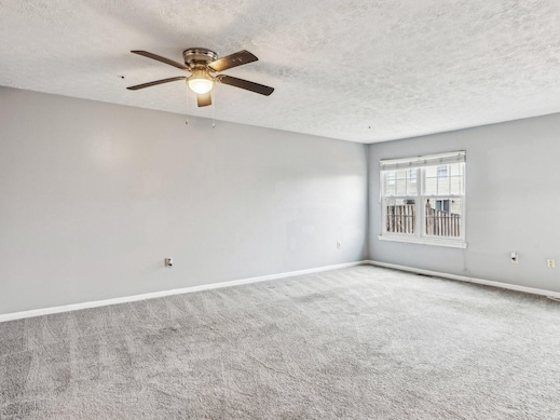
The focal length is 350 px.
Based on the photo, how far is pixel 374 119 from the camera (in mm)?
5004

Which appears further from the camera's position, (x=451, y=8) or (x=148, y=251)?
(x=148, y=251)

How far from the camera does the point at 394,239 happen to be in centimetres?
663

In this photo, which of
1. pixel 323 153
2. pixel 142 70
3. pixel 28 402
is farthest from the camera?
pixel 323 153

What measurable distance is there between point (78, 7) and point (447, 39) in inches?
101

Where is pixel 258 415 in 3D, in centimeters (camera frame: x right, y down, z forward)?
(-13, 120, 203)

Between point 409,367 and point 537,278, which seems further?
point 537,278

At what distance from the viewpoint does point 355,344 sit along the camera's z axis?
3.05m

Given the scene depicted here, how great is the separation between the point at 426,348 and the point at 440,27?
252cm

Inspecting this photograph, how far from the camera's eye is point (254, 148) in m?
5.47

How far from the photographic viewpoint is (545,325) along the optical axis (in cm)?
360

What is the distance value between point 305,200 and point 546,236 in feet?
11.3

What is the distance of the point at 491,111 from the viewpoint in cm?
458

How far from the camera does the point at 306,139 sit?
616 cm

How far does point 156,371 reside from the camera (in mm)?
2531

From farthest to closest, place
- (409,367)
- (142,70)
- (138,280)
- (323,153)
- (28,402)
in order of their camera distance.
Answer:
(323,153) → (138,280) → (142,70) → (409,367) → (28,402)

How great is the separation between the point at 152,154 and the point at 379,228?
4508 millimetres

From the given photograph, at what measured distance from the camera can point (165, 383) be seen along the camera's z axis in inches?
93.2

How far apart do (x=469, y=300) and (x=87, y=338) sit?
437 cm

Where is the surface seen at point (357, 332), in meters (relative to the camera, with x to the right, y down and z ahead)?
(0.75, 1.18, 3.36)

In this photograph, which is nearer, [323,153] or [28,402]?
[28,402]

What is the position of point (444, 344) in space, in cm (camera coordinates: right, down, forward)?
(144, 119, 309)

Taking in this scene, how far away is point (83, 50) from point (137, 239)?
2324mm
